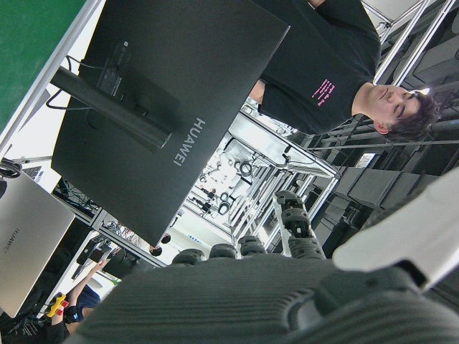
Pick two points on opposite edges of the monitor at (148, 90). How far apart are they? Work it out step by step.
Actual size ≈ 30.7 cm
Endpoints: (86, 53), (222, 135)
Apparent size = √((222 − 86)² + (135 − 53)²) = 159 px
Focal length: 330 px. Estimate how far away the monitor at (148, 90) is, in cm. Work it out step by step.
Distance = focal length × actual size ÷ apparent size = 330 × 30.7 ÷ 159 = 63.7 cm
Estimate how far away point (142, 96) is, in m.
0.630
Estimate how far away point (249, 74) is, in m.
0.567
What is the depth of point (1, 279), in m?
0.803
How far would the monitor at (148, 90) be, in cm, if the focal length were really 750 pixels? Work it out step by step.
Distance = focal length × actual size ÷ apparent size = 750 × 30.7 ÷ 159 = 144.8 cm
